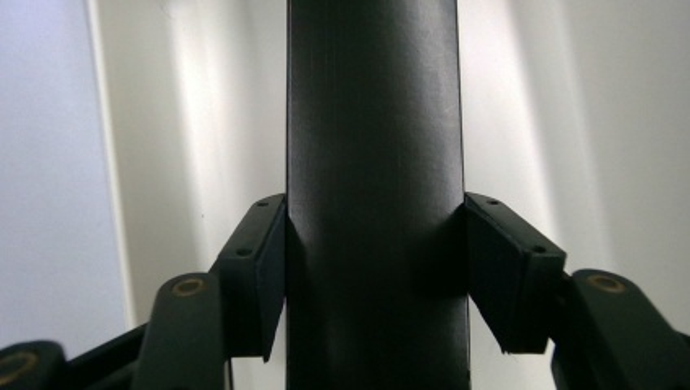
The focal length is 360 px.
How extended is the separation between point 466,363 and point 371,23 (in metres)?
0.090

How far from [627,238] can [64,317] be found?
23.6 cm

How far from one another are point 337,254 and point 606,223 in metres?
0.146

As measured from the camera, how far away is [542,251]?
0.069 m

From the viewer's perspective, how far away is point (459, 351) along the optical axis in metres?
0.084

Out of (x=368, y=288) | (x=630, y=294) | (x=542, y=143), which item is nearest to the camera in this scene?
(x=630, y=294)

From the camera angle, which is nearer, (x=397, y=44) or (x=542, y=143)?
(x=397, y=44)

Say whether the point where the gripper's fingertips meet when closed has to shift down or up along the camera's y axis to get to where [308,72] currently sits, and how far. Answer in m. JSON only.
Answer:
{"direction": "up", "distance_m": 0.039}

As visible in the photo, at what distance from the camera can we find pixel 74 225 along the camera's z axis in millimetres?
137

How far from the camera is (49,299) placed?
0.134 metres

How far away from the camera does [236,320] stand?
0.228 feet

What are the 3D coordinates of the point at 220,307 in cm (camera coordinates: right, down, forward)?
(-2.1, 1.9, 6.0)

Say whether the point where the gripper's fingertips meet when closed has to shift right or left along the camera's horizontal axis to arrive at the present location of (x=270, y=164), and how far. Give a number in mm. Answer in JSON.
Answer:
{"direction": "left", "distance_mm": 40}

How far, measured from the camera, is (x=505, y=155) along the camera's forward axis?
0.167 m

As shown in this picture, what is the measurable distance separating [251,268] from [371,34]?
6.8 cm

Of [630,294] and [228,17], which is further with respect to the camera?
[228,17]

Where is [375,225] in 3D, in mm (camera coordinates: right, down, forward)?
(8, 8, 88)

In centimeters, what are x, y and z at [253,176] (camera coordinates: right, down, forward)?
(-3.8, -0.8, 14.8)

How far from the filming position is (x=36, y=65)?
13.8cm

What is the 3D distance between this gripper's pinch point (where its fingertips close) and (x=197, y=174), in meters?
0.077

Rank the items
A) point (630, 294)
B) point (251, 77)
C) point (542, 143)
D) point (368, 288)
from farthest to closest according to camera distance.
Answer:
point (542, 143)
point (251, 77)
point (368, 288)
point (630, 294)

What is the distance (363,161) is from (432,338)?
0.151ft

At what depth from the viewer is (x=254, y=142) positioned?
0.488 feet

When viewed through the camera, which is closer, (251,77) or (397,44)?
(397,44)

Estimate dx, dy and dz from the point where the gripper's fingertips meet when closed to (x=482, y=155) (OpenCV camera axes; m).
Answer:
(0.056, -0.025, 0.053)

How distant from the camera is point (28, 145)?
13.6 cm

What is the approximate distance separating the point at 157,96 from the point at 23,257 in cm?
7.9
